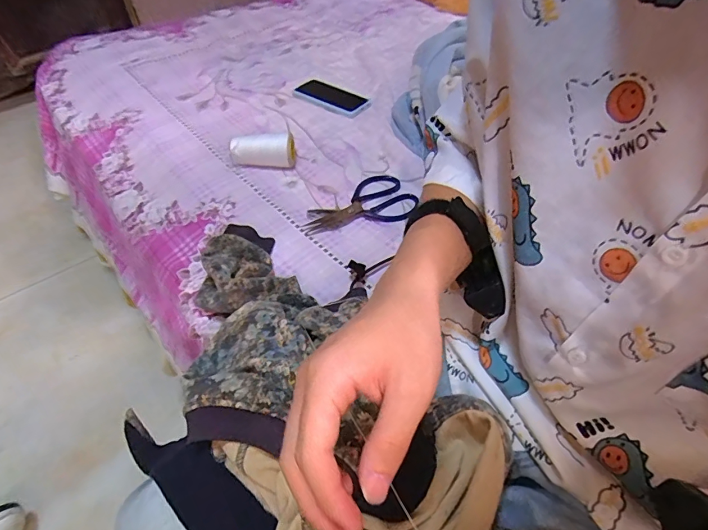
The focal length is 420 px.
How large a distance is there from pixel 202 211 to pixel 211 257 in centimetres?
15.0

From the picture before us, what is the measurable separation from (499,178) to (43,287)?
125.8 cm

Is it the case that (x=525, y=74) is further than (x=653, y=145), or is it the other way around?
(x=525, y=74)

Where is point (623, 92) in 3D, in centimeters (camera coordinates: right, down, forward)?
(15.0, -9.6, 23.4)

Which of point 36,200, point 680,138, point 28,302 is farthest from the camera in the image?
point 36,200

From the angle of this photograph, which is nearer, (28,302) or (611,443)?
(611,443)

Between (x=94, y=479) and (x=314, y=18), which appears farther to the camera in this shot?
(x=314, y=18)

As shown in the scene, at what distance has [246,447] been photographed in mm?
342

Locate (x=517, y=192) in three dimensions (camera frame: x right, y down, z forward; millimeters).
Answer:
(113, -50, 292)

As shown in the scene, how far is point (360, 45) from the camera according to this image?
108.1 cm

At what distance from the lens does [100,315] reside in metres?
1.084

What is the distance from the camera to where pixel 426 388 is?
225mm

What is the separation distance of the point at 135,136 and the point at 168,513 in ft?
2.360

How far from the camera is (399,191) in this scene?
2.366 feet

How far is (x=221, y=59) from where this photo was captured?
3.328 feet

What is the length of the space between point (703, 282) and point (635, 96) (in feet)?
0.346

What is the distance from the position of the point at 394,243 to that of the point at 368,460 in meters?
0.444

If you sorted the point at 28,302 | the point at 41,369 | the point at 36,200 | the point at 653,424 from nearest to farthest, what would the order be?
1. the point at 653,424
2. the point at 41,369
3. the point at 28,302
4. the point at 36,200

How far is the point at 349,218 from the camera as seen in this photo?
67.8 cm

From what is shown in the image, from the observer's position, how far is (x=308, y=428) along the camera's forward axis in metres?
0.208

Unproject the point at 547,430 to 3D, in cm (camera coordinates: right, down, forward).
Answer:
(15.7, 13.5, 34.3)

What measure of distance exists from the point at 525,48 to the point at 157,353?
3.341 ft

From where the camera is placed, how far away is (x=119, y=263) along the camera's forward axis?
2.702 ft
